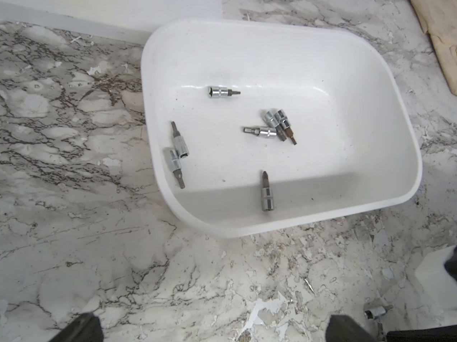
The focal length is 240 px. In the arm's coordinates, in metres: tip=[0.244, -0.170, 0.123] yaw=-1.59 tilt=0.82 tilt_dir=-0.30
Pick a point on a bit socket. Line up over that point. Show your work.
Bit socket: pixel (218, 91)
Where the gripper would land: (173, 297)
Error right in the image ≈ 0.033 m
Error up in the image ≈ 0.183 m
Image right, in the arm's axes = (cos(yaw), sin(yaw)) = (cos(-1.59), sin(-1.59)) = (-0.019, -1.000)
Image up, in the arm's axes = (-sin(yaw), cos(yaw)) = (1.000, -0.019)
Move = error right · image right + error up · image up = 0.033 · (-0.019, -1.000) + 0.183 · (1.000, -0.019) = (0.182, -0.036) m
Target = tip + move = (0.244, -0.170) + (0.182, -0.036) = (0.426, -0.206) m
Distance to move = √(0.182² + (-0.036)²) = 0.186 m
Lined up to begin with (within 0.02 m)? 0.186 ≥ 0.02, so no
